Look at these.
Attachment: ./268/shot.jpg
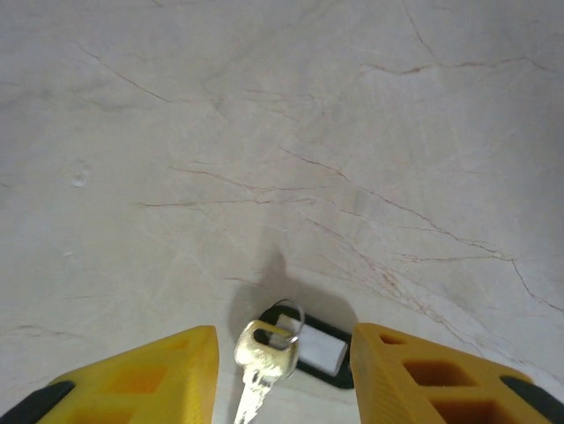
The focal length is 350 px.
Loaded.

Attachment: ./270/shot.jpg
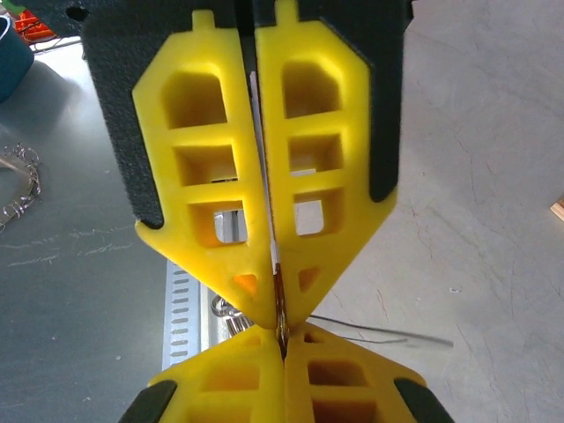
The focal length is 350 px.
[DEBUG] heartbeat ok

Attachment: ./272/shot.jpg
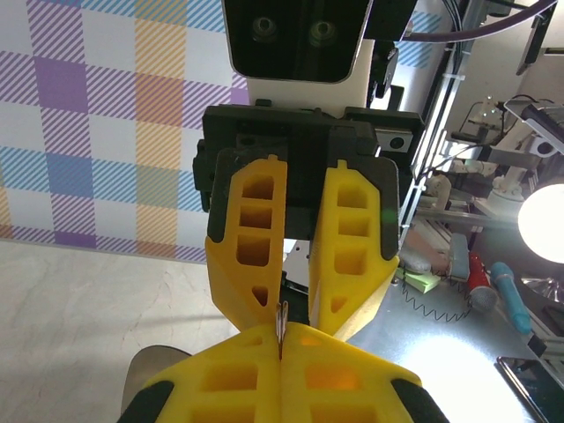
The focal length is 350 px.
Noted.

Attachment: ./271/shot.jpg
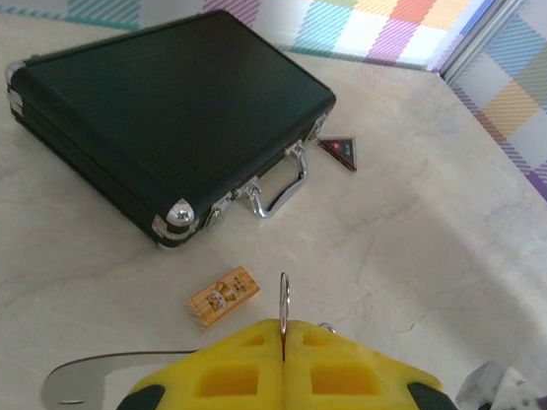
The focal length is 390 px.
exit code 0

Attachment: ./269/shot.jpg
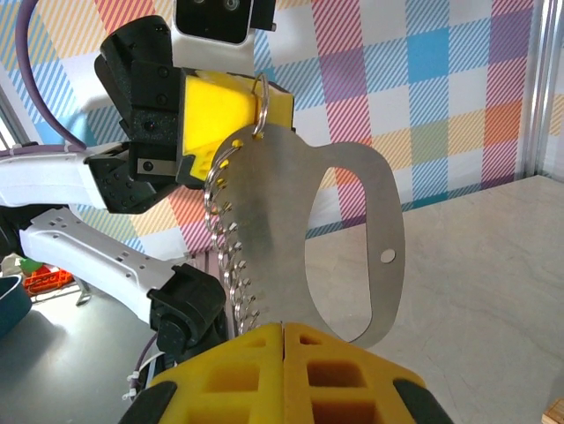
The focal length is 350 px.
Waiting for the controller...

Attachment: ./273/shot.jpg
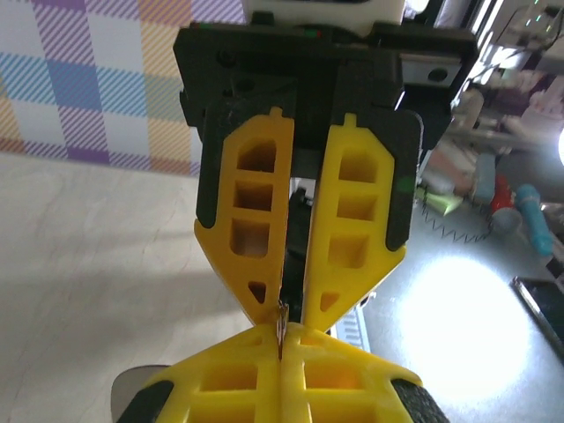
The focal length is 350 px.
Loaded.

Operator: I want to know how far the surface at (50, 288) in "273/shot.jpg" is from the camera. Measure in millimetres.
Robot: 439
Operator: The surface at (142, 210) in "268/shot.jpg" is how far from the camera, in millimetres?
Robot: 156
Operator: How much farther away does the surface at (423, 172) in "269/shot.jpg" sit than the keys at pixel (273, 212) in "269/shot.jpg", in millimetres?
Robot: 643
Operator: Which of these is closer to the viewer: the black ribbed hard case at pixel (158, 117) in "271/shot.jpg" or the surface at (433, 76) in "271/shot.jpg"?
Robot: black ribbed hard case at pixel (158, 117) in "271/shot.jpg"
